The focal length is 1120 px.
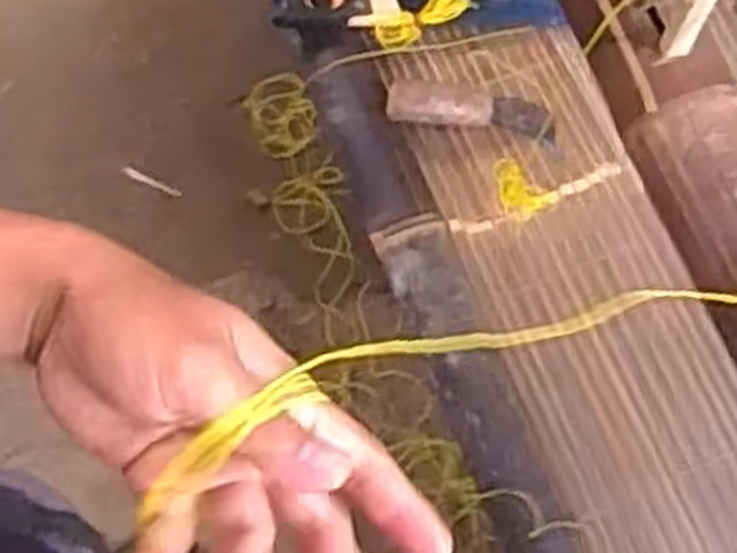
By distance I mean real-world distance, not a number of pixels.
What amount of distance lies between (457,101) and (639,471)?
1.420 ft

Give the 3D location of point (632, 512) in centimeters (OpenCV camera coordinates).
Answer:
(26.1, 23.3, 111.4)

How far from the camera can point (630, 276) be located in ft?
3.879

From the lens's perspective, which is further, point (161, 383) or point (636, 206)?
point (636, 206)

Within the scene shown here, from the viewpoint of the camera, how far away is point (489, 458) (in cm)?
114.0

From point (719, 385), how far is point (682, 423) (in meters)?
0.057

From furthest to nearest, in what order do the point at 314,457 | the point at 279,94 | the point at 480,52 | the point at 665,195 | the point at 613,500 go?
the point at 279,94
the point at 480,52
the point at 613,500
the point at 665,195
the point at 314,457

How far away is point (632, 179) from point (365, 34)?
0.335 meters

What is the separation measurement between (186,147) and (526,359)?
728 millimetres

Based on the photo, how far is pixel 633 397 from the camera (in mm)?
1133

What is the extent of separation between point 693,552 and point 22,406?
73.3cm

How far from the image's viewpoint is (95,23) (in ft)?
5.395

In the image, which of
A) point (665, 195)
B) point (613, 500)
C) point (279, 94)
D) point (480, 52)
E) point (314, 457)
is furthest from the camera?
point (279, 94)

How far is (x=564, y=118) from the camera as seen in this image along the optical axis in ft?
4.083

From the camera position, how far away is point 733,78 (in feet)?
2.060

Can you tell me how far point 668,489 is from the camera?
1121 mm

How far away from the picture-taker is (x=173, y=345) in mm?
382

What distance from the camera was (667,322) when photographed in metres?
1.140

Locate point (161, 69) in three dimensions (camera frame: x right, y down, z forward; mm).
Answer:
(-303, -304, 1643)

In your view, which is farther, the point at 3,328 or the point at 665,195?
the point at 665,195

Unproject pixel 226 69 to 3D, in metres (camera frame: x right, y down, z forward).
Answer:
(-0.208, -0.302, 1.635)

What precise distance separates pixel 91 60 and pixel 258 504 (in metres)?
1.347

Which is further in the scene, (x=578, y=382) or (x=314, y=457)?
(x=578, y=382)
